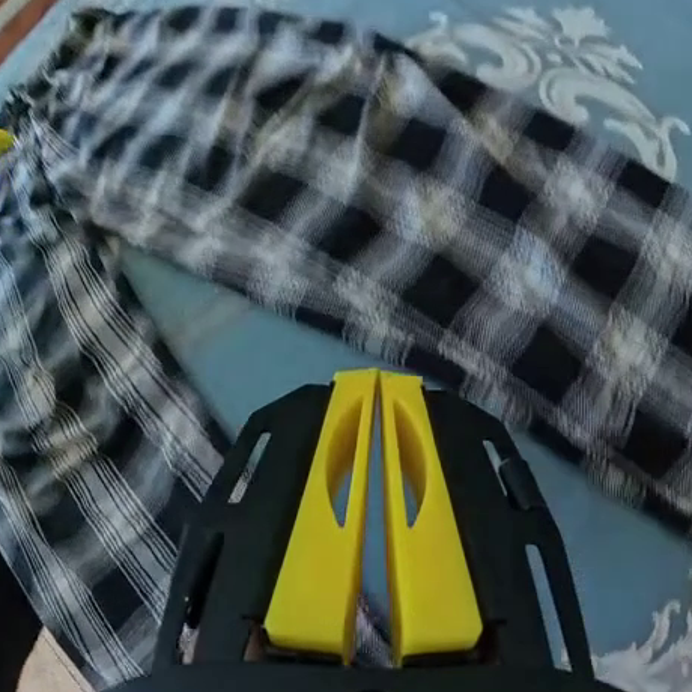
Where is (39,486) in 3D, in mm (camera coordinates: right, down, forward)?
(-219, 93, 243)

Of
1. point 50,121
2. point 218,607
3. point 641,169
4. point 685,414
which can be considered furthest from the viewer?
point 50,121

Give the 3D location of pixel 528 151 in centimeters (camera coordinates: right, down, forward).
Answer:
(11.1, -12.3, 23.5)

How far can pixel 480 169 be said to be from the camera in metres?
0.237

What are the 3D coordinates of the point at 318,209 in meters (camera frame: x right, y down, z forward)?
(-0.017, -0.084, 0.254)

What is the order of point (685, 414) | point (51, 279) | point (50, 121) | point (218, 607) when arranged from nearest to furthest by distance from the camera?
1. point (218, 607)
2. point (685, 414)
3. point (51, 279)
4. point (50, 121)

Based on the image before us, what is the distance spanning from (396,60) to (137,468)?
33.2cm

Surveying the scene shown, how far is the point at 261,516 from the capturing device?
2.92 inches

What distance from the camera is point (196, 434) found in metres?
0.230

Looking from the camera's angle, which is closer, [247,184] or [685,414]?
[685,414]

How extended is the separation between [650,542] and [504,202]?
19.9 cm

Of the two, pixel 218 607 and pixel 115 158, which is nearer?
pixel 218 607

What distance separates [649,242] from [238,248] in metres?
0.247

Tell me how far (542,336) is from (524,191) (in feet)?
0.294

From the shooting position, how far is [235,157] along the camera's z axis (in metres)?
0.284

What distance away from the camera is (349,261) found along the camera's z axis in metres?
0.238

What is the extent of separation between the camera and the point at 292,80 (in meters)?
0.294

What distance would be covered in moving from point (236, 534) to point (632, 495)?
0.624 feet

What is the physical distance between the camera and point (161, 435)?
0.235m

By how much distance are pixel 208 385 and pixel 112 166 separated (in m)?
0.232

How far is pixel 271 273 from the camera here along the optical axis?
249 millimetres

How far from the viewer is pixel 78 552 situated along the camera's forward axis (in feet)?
0.730

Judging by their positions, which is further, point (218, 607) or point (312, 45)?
point (312, 45)
